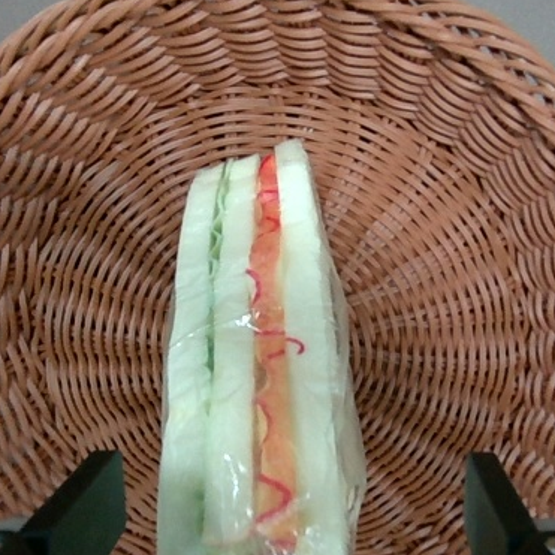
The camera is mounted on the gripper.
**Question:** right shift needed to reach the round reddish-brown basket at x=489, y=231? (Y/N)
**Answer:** Y.

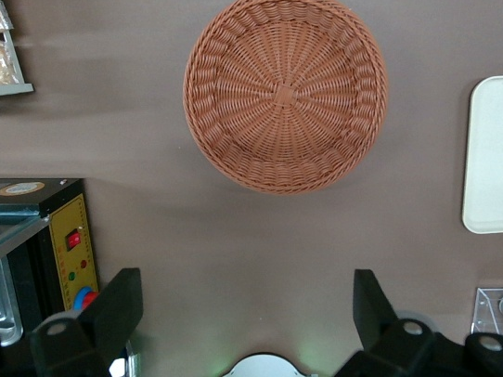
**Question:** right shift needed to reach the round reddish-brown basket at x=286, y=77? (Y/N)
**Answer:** Y.

